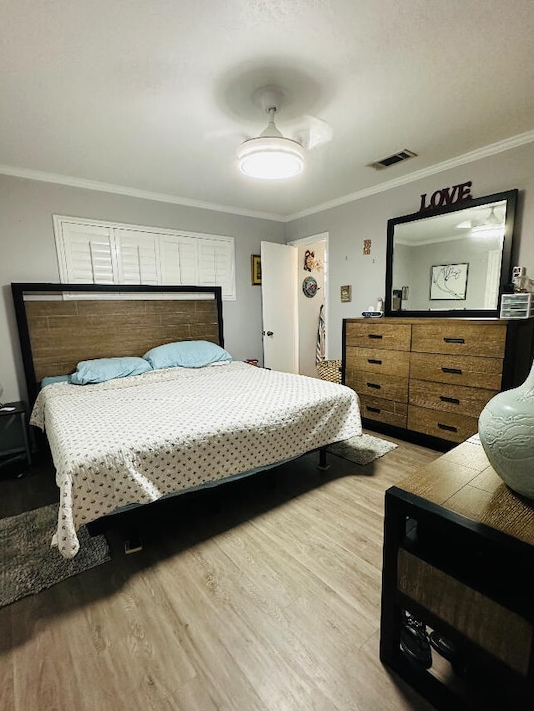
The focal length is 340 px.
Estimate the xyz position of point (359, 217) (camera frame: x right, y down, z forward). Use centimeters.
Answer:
(104, -154, 387)

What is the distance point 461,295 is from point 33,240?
3869 millimetres

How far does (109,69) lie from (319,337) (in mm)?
4310

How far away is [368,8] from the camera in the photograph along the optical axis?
4.88 feet

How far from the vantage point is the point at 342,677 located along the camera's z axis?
1.12 meters

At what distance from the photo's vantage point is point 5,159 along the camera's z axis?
2.76 meters

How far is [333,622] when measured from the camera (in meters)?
1.33

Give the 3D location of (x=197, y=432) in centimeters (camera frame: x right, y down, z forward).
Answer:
(-37, 42, 180)

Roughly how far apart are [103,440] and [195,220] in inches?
121

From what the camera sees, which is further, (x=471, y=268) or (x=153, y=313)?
(x=153, y=313)

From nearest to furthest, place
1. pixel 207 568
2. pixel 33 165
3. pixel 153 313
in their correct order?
pixel 207 568
pixel 33 165
pixel 153 313

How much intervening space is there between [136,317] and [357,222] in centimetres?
266

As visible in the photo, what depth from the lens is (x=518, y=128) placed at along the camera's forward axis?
251 cm

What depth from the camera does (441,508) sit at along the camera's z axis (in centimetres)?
94

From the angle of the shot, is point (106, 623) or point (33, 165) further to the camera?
point (33, 165)

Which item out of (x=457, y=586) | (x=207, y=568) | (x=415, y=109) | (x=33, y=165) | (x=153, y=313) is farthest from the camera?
(x=153, y=313)

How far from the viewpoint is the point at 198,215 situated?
13.1ft

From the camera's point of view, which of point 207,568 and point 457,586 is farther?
point 207,568

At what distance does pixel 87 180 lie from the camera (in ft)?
10.7

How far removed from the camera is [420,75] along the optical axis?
1.90m

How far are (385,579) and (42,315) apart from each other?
3.30 m

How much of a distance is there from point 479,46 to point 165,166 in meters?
2.30

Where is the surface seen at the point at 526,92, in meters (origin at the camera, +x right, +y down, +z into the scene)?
(1.53, -1.54, 2.07)
